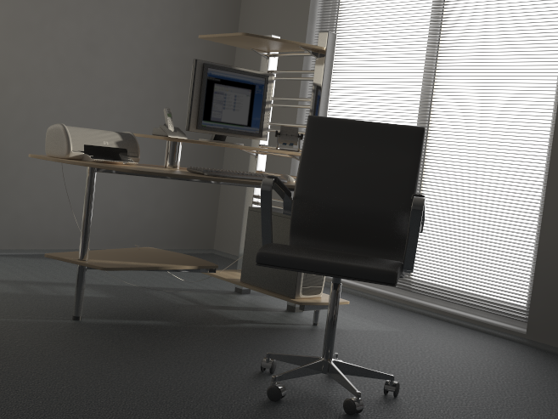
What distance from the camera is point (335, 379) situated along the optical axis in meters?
2.78

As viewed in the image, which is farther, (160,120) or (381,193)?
(160,120)

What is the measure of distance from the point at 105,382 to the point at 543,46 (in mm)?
3090

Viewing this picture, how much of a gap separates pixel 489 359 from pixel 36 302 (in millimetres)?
2240

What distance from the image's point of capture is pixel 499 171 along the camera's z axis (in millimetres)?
4479

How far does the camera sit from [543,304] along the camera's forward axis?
4.05m

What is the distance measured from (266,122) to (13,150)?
1.82m

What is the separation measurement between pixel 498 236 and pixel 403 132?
61.7 inches

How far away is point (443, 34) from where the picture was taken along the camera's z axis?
15.4 ft

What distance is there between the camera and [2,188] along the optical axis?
491cm

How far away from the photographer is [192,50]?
227 inches

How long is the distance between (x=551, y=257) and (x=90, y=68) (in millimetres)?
3254

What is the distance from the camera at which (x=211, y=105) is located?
13.0ft

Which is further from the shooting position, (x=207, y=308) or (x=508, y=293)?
(x=508, y=293)

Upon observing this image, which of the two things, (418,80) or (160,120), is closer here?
(418,80)

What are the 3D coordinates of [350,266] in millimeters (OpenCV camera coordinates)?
(238, 190, 2521)

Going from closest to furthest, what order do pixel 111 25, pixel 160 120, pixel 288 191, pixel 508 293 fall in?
pixel 288 191 < pixel 508 293 < pixel 111 25 < pixel 160 120

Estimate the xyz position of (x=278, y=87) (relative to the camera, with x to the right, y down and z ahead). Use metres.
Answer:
(-0.01, -0.92, 5.66)

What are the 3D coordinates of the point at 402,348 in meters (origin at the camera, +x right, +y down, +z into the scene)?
(0.60, 0.68, 3.68)

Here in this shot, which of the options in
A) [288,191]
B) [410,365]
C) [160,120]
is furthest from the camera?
[160,120]

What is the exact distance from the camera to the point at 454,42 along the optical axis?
4739mm

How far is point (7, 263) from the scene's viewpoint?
467 centimetres

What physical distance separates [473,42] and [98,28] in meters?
2.54
